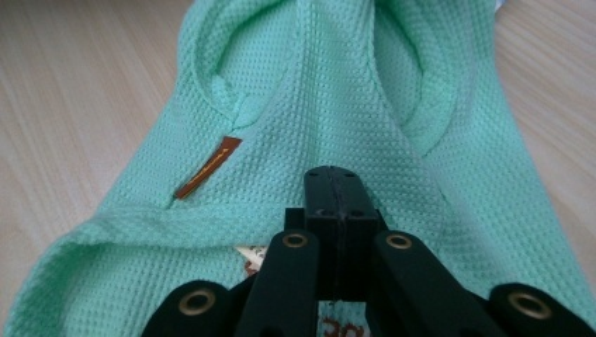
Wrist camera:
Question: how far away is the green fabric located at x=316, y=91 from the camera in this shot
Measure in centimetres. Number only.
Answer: 11

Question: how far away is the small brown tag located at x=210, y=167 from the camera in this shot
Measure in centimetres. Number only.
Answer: 10

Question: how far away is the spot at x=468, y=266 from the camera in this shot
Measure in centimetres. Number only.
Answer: 9

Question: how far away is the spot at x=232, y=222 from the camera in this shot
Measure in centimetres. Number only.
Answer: 9

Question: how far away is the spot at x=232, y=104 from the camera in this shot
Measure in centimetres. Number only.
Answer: 14

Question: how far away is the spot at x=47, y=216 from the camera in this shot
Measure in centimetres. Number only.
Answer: 12

